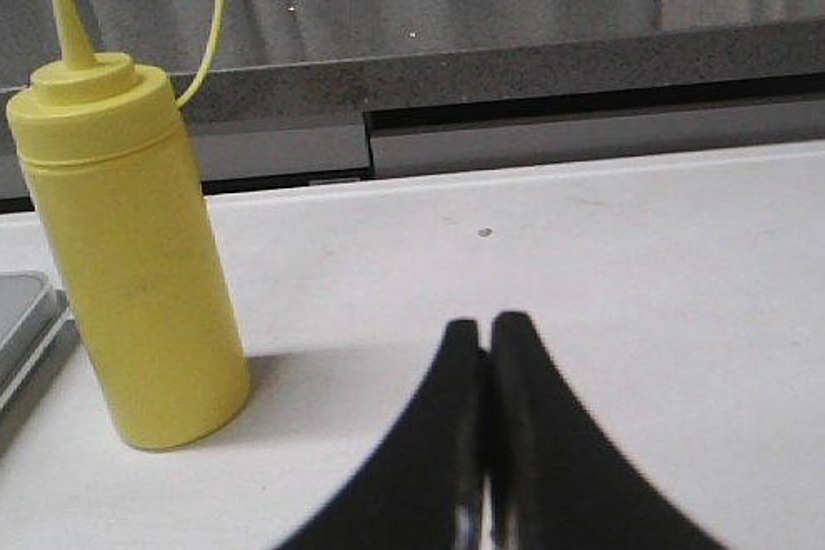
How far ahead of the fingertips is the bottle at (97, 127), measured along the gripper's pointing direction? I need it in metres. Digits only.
0.193

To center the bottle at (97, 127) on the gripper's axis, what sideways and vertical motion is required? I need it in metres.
left 0.149 / down 0.028

